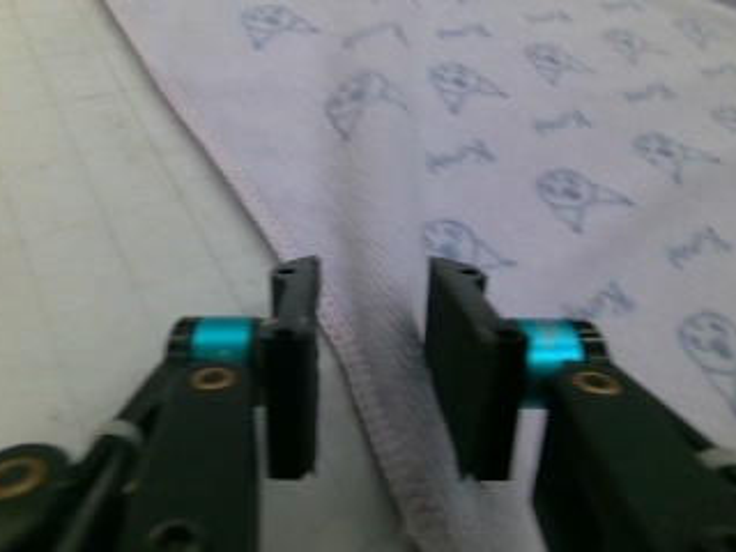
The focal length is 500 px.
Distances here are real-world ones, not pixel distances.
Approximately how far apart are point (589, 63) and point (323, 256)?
0.17 meters

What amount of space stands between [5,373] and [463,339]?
0.09 metres

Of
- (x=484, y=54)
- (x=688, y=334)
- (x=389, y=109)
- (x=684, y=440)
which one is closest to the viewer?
(x=684, y=440)

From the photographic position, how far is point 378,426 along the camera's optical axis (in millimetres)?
93

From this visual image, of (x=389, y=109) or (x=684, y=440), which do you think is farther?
(x=389, y=109)

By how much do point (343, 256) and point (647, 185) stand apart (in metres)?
0.12

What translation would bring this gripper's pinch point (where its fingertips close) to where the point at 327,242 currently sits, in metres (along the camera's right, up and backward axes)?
(-0.010, 0.016, -0.010)

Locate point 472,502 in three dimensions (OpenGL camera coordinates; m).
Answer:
(0.018, -0.040, -0.089)

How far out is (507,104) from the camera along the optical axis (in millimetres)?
191

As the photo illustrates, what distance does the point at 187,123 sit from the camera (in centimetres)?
14.7

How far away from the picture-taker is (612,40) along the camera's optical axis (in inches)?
9.70

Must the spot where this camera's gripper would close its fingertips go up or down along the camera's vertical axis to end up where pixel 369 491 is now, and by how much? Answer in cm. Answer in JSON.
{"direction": "down", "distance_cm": 3.5}

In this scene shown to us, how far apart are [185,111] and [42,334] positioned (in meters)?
0.08

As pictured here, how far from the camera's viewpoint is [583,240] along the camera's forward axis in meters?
0.16

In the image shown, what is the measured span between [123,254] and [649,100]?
0.22 metres

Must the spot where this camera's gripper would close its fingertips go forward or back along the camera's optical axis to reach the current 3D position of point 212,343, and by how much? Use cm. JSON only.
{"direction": "back", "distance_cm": 3.7}

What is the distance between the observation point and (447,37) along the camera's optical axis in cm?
20.6

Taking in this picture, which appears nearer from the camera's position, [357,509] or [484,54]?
[357,509]

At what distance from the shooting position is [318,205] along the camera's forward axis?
13.2cm

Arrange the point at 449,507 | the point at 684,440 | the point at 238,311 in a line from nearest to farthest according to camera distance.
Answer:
the point at 684,440, the point at 449,507, the point at 238,311

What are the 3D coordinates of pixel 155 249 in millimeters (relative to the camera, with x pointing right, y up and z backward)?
(-53, 7, -121)

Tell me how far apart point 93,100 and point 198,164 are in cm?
4.1

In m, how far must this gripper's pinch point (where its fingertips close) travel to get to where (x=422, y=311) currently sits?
0.01

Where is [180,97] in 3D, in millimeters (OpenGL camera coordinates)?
(-59, 56, -152)

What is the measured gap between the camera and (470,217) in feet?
0.49

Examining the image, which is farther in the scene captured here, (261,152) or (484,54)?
(484,54)

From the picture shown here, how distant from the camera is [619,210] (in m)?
0.17
